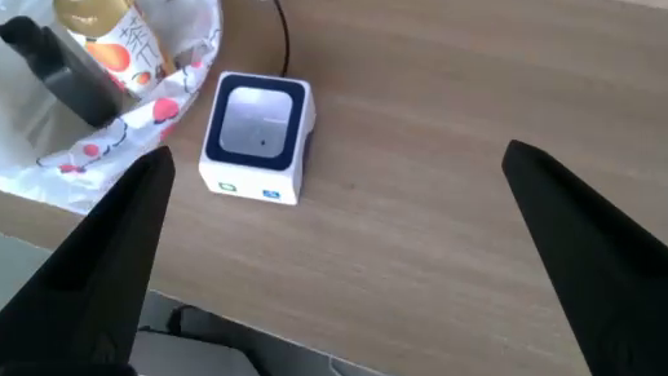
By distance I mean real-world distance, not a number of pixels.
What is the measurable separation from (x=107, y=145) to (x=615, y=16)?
0.604 metres

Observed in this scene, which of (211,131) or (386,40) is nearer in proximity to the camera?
(211,131)

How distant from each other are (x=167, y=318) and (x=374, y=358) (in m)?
0.839

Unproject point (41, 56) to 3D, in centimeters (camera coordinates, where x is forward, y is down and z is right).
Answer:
(37.6, -12.5, -27.6)

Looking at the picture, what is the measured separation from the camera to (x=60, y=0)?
34.7 centimetres

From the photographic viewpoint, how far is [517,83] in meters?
0.502

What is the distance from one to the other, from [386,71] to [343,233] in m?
0.203

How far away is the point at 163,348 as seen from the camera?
90.8 cm

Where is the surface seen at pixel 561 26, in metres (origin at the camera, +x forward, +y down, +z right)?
(0.527, -0.196, 0.275)

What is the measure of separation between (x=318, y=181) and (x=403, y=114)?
0.126 meters

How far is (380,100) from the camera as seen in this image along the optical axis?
491mm

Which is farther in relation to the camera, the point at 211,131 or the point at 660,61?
the point at 660,61

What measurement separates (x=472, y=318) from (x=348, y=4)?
39.6 centimetres

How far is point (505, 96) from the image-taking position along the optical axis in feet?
1.626

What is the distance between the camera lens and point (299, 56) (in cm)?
50.9

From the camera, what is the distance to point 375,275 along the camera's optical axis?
0.425m

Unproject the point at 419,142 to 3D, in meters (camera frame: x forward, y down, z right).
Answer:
(0.474, -0.050, 0.093)

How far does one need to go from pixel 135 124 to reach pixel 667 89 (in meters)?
0.587

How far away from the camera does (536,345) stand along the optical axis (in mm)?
408

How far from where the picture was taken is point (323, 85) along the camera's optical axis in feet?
1.627
